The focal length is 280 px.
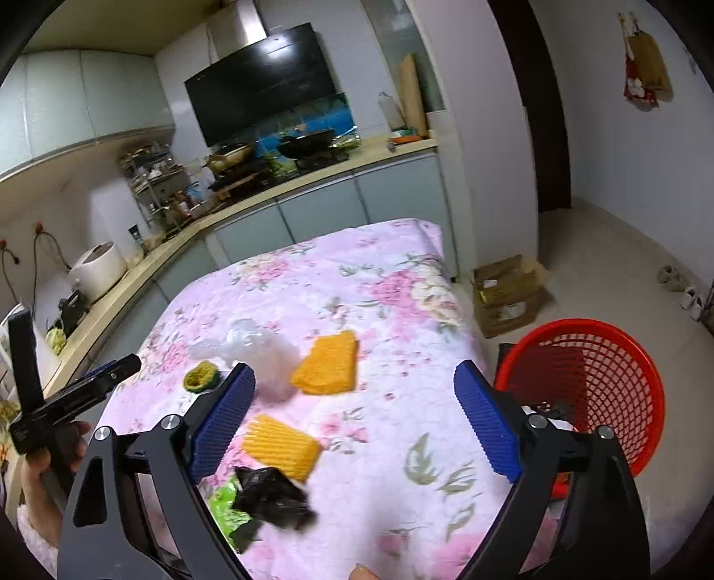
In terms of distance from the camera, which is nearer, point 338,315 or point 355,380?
point 355,380

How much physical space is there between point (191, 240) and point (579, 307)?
6.088 feet

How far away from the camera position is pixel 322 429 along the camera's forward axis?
0.766 ft

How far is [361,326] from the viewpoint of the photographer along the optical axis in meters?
0.335

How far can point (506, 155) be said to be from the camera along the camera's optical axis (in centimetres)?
79.7

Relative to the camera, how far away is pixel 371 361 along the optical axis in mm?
285

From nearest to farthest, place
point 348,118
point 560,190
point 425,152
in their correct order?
point 425,152, point 348,118, point 560,190

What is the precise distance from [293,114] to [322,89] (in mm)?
255

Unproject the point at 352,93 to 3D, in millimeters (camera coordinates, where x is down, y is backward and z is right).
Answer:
(-1185, -1314, -13)

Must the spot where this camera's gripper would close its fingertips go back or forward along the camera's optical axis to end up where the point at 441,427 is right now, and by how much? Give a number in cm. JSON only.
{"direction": "forward", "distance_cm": 6.9}

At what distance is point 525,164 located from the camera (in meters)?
0.808

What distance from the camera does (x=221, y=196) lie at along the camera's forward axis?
1536 mm

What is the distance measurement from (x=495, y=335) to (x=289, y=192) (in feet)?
3.567

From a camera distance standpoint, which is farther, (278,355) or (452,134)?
(452,134)

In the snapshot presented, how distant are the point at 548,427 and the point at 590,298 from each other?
4.656 ft

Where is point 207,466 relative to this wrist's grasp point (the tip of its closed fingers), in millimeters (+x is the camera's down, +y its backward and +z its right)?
(18, 64, -47)

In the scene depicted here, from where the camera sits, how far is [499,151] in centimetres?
78.8

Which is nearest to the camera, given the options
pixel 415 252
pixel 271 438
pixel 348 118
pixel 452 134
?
pixel 271 438

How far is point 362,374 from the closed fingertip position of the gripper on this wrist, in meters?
0.151

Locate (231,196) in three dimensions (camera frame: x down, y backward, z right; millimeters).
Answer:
(-552, -1378, -694)

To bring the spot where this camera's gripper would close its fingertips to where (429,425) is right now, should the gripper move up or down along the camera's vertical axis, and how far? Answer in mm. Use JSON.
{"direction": "down", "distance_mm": 73}

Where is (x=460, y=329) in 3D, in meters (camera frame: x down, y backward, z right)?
(0.040, -0.291, 0.118)

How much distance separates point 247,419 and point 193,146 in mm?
1830

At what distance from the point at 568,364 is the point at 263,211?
1226 mm

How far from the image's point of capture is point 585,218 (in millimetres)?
1500

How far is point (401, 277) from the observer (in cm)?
39.6
